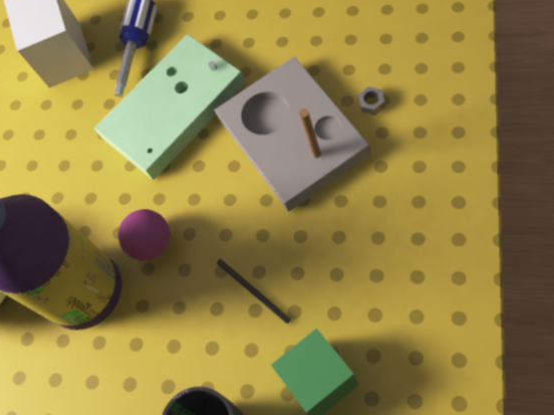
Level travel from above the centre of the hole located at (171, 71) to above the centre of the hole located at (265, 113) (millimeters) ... 93
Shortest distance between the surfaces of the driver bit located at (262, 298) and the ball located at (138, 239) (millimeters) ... 40
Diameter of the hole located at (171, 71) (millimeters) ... 10
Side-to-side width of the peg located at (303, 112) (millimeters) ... 7
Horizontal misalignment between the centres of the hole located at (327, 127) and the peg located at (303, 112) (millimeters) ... 24
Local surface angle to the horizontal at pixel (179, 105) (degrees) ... 0
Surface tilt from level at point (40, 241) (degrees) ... 60
